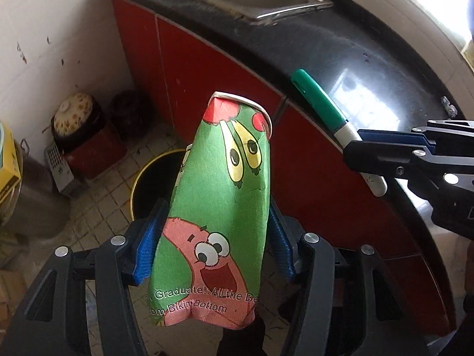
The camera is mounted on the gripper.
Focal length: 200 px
Question: What's the minimum gripper opening that fits around the green cartoon cup (cm)?
Answer: 4.0cm

Question: What is the depth value of the green cartoon cup (cm)?
Answer: 7.4cm

